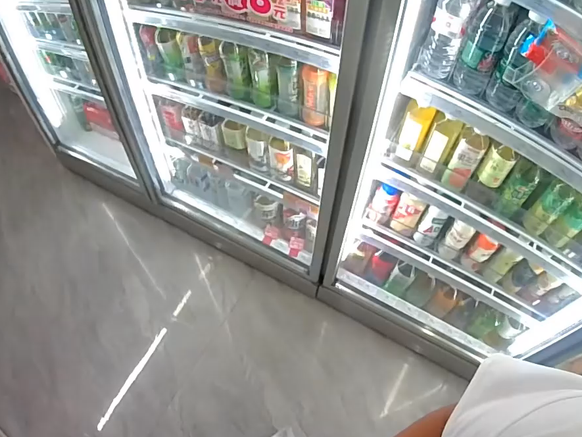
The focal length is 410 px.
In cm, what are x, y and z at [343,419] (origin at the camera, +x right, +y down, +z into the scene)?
(17.1, 63.8, 117.0)

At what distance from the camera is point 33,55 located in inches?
50.38

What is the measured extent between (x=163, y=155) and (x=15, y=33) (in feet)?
2.660

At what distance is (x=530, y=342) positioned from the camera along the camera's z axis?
990 mm

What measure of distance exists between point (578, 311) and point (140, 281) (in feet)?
4.613

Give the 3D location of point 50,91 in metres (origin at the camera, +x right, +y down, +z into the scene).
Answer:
(-0.993, -0.565, 1.413)

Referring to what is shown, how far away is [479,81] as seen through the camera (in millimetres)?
673

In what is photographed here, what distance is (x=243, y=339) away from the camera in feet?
4.431

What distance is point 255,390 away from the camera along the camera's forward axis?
1.232m

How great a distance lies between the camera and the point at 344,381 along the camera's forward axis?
50.75 inches

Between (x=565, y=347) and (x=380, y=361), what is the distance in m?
0.650

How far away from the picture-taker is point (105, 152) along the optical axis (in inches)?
66.74

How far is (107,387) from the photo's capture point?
123.5 cm

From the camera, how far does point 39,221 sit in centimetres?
153.7

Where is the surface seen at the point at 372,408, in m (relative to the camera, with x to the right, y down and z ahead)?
(0.276, 0.629, 1.230)
